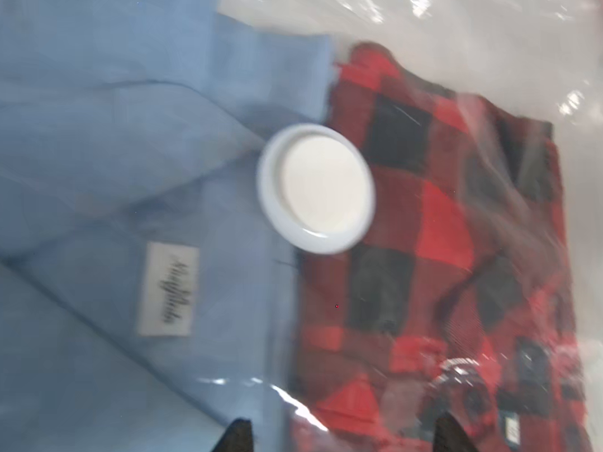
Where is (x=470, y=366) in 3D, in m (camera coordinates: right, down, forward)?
(0.085, 0.065, 0.181)

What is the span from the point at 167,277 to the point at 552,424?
0.699 ft

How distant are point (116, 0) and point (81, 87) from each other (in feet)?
0.15

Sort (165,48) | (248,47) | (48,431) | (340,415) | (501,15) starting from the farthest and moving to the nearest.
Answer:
(501,15), (248,47), (165,48), (340,415), (48,431)

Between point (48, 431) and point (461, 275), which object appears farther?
point (461, 275)

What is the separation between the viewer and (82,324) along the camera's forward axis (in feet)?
0.47

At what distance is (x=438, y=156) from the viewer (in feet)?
0.64

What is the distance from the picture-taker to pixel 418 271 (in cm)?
17.8

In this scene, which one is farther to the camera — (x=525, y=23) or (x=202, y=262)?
(x=525, y=23)

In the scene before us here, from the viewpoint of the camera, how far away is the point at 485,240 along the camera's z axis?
19.6 centimetres

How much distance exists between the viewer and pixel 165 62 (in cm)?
17.4

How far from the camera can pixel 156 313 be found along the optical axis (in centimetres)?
14.9

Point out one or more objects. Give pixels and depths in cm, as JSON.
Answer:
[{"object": "blue shirt", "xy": [39, 123], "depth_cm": 14.9}]

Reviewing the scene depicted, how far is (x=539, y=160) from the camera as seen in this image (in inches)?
9.22

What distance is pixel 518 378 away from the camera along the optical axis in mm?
193

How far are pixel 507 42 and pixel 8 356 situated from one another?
0.38 metres

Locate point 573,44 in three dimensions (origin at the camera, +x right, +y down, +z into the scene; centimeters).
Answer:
(27.4, -17.2, 34.7)

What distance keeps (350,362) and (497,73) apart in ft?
0.85
